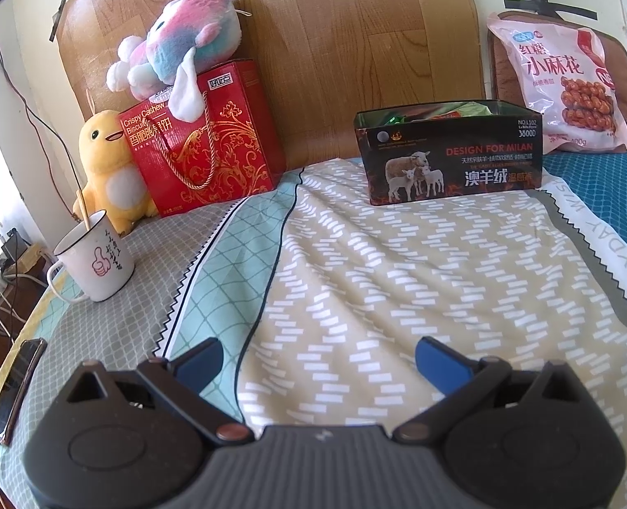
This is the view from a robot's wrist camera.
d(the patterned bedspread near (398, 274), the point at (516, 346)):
10.2 cm
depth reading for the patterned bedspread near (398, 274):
22.3 cm
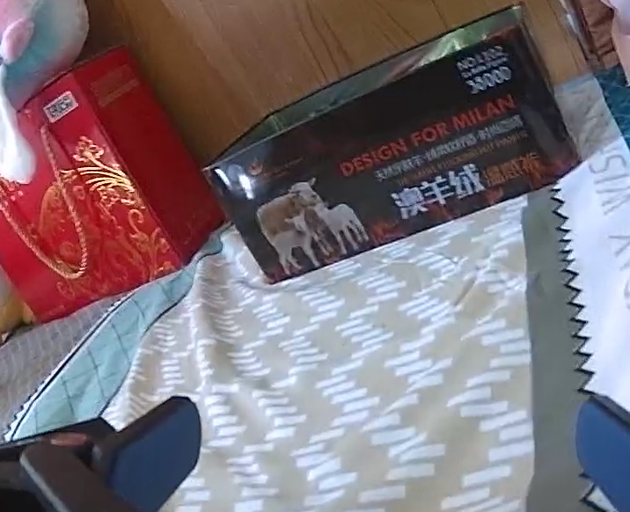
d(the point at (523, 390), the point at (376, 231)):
17.9 cm
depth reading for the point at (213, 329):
38.1 cm
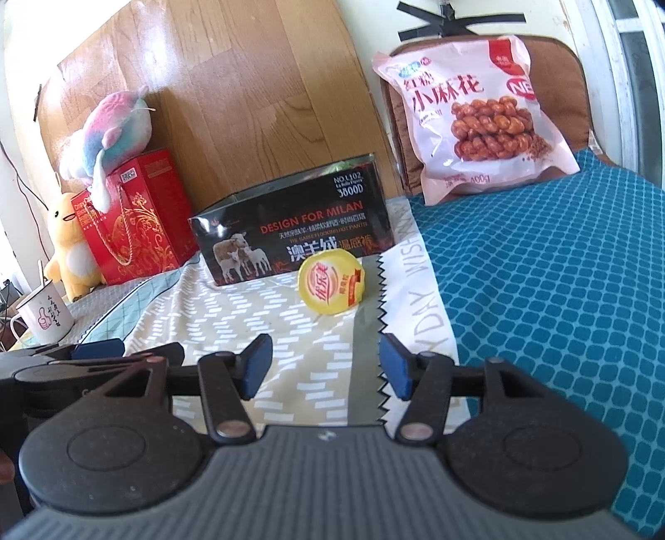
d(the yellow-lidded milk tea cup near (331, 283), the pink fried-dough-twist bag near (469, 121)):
26.1 cm
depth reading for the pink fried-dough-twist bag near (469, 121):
30.6 cm
